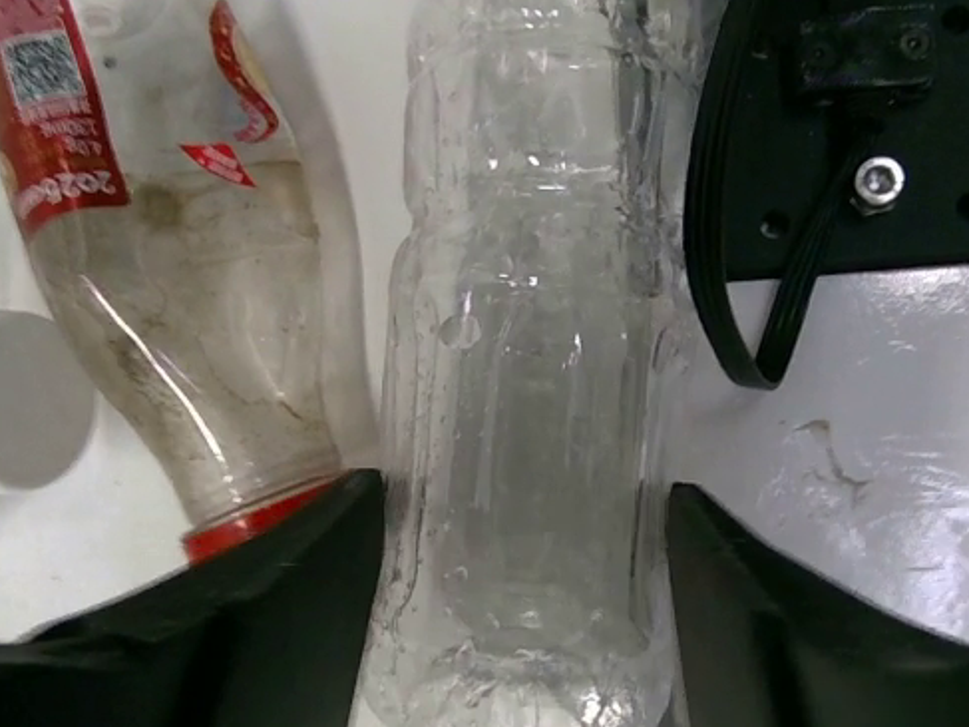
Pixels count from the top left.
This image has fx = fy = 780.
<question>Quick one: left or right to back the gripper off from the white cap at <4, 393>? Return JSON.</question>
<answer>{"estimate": "right"}</answer>
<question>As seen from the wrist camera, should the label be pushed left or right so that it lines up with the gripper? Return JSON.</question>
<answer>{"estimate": "right"}</answer>
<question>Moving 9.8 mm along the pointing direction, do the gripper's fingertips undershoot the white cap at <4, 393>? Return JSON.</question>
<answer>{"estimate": true}</answer>
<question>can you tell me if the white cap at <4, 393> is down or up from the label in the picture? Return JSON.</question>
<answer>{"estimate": "down"}</answer>
